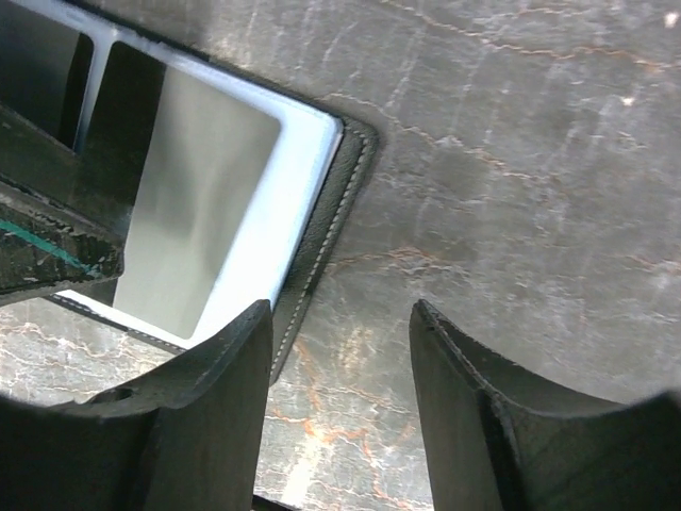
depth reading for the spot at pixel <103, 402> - 2.7 inches
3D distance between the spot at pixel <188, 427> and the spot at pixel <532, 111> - 5.1 inches
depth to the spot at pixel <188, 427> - 2.7 inches
